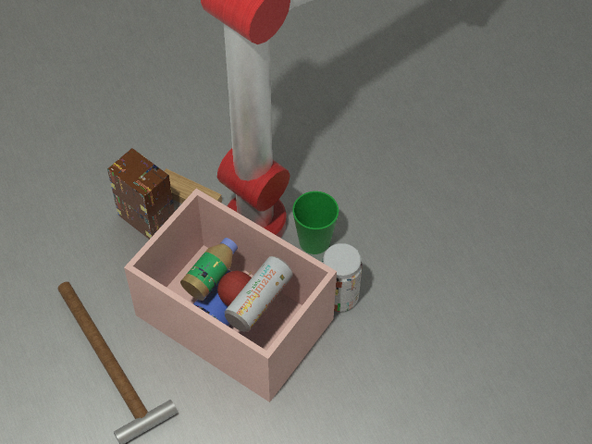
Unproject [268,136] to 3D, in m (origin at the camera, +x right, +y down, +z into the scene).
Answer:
(-0.046, -0.145, 1.837)

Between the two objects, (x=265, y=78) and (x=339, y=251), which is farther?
(x=339, y=251)

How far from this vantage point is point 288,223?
2096mm

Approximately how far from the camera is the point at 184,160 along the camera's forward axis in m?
2.18

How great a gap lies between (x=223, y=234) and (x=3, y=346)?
442 mm

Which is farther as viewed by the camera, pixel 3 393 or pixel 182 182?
pixel 182 182

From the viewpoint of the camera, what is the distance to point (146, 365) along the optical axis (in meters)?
1.93

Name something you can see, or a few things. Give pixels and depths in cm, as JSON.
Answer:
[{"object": "cup", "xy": [315, 216], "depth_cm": 205.9}, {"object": "jar", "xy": [345, 274], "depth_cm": 188.0}]

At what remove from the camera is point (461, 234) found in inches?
82.04

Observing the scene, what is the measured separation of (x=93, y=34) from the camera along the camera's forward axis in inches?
93.01

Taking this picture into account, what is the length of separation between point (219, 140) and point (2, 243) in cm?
47.5

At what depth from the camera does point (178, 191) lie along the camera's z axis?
210.8cm

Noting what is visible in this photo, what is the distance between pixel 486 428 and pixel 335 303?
34.2 centimetres

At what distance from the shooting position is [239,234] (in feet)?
6.36

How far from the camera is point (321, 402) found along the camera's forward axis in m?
1.89

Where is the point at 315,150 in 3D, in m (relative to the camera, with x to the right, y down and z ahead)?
(0.040, -0.145, 2.193)

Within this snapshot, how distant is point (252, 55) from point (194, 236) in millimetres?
472
